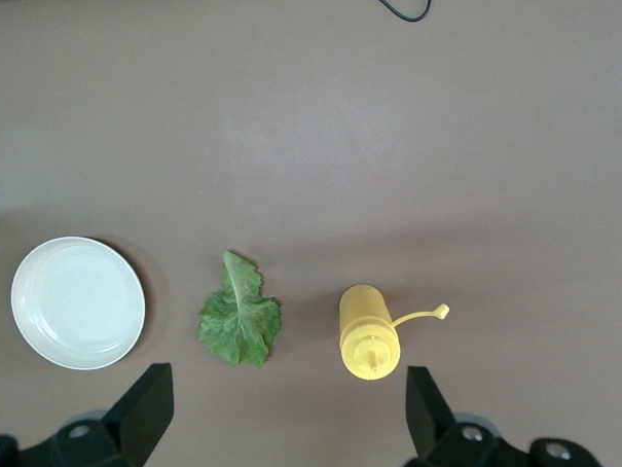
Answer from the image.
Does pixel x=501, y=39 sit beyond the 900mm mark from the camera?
no
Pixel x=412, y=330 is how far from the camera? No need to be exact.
~57cm
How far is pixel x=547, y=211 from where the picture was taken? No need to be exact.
~54cm
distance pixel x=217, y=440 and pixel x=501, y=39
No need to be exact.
~71cm
